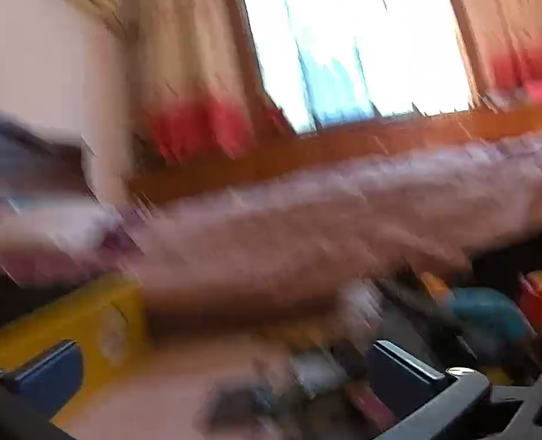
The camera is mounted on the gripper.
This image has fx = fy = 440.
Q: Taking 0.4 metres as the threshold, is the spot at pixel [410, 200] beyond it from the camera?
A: Yes.
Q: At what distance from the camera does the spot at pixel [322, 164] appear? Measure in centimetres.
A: Approximately 241.8 centimetres.
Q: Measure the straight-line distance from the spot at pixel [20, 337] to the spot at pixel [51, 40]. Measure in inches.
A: 83.1 inches
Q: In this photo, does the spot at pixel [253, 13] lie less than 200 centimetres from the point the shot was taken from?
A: No.
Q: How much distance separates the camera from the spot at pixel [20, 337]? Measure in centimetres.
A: The spot at pixel [20, 337] sits about 28.0 centimetres away.
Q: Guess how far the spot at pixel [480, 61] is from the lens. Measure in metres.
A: Somewhere near 2.611 metres.
